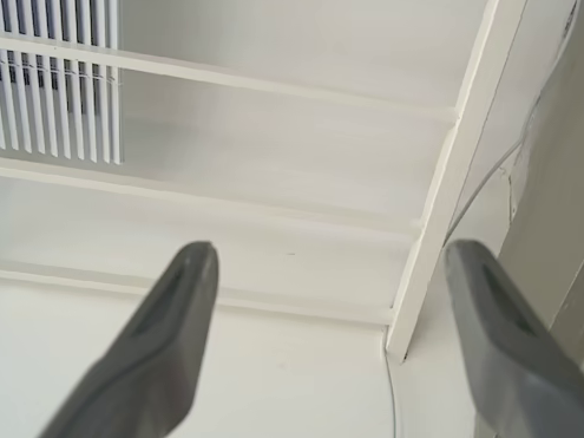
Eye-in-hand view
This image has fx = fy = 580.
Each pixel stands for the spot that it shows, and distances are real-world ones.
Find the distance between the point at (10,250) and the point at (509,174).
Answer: Around 88.6 cm.
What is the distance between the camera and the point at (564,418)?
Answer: Around 7.0 cm.
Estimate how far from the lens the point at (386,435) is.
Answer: Around 97.7 cm.
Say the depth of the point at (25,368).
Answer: Around 95.7 cm.
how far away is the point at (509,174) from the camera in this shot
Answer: Around 103.9 cm.
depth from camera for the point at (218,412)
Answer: Around 96.8 cm.
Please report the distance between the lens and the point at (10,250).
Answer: Around 98.8 cm.
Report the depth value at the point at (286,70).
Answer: Around 99.4 cm.
